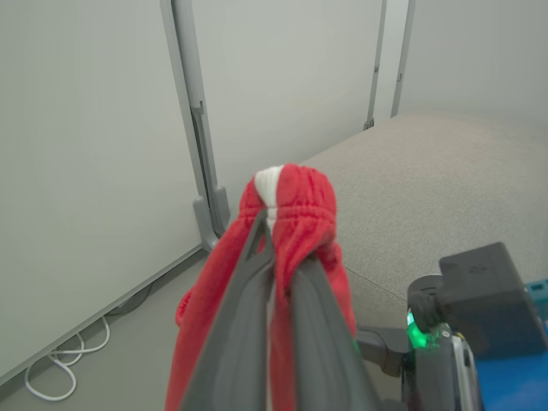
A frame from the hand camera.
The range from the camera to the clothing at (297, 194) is 3.1 inches.
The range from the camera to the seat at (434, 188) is 21.1 inches.
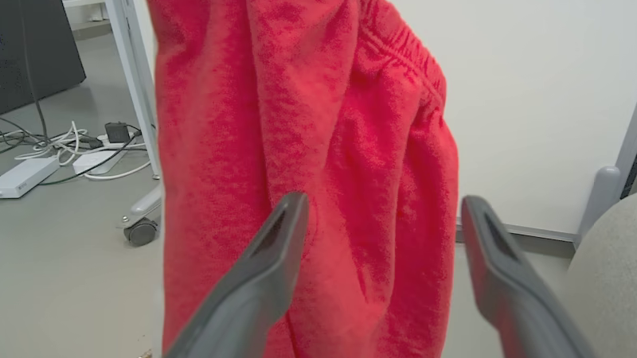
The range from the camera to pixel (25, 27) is 67.1 inches.
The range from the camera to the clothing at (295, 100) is 4.3 inches.
